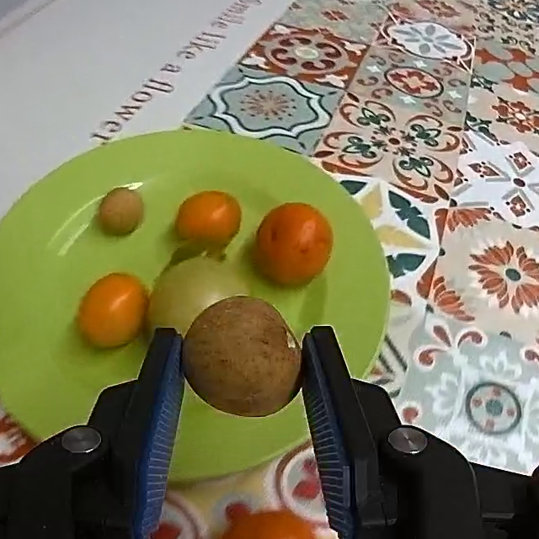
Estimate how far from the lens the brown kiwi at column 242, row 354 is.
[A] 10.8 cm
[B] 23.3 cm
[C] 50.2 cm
A
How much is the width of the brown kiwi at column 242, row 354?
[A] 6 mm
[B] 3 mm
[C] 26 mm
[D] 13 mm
C
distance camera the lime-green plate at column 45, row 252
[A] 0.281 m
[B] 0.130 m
A
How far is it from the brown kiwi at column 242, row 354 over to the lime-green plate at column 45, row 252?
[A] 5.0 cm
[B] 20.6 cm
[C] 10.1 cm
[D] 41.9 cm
B
